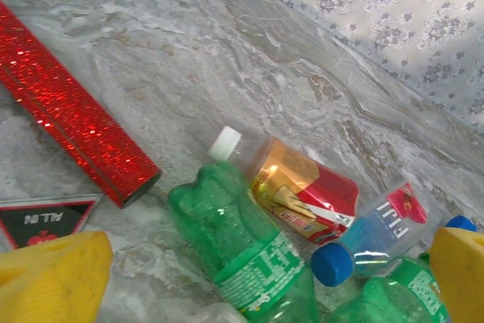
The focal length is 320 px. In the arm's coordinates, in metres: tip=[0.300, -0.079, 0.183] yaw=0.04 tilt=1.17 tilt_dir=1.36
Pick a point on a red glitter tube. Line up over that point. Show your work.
Red glitter tube: at (73, 122)
Where the gripper would land: (144, 315)
Error right in the picture ≈ -0.081 m
Error up in the picture ≈ 0.107 m
Picture right, in the arm's axes = (cos(yaw), sin(yaw)) = (cos(0.04), sin(0.04)) = (0.999, 0.040)
Picture up, in the arm's axes = (-sin(yaw), cos(yaw)) = (-0.040, 0.999)
Move = error right × picture right + error up × picture up = -0.081 × (0.999, 0.040) + 0.107 × (-0.040, 0.999) = (-0.085, 0.104) m
New position = tip + move = (0.300, -0.079) + (-0.085, 0.104) = (0.215, 0.025) m
Length of the move = √((-0.085)² + 0.104²) = 0.134 m
Lined up already (within 0.02 m)? 0.134 ≥ 0.02, so no
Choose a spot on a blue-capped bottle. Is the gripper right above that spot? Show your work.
Blue-capped bottle: at (379, 232)
Where the gripper would land: (144, 315)
Error right in the picture ≈ 0.168 m
Error up in the picture ≈ 0.066 m
Picture right, in the arm's axes = (cos(yaw), sin(yaw)) = (cos(0.04), sin(0.04)) = (0.999, 0.040)
Picture up, in the arm's axes = (-sin(yaw), cos(yaw)) = (-0.040, 0.999)
Move = error right × picture right + error up × picture up = 0.168 × (0.999, 0.040) + 0.066 × (-0.040, 0.999) = (0.165, 0.073) m
New position = tip + move = (0.300, -0.079) + (0.165, 0.073) = (0.465, -0.006) m
Length of the move = √(0.165² + 0.073²) = 0.180 m
Lined up (within 0.02 m)? 0.180 ≥ 0.02, so no
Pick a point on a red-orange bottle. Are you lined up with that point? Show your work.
Red-orange bottle: at (305, 194)
Where the gripper would land: (144, 315)
Error right in the picture ≈ 0.096 m
Error up in the picture ≈ 0.086 m
Picture right, in the arm's axes = (cos(yaw), sin(yaw)) = (cos(0.04), sin(0.04)) = (0.999, 0.040)
Picture up, in the arm's axes = (-sin(yaw), cos(yaw)) = (-0.040, 0.999)
Move = error right × picture right + error up × picture up = 0.096 × (0.999, 0.040) + 0.086 × (-0.040, 0.999) = (0.092, 0.090) m
New position = tip + move = (0.300, -0.079) + (0.092, 0.090) = (0.392, 0.011) m
Length of the move = √(0.092² + 0.090²) = 0.129 m
Lined up (within 0.02 m)? 0.129 ≥ 0.02, so no
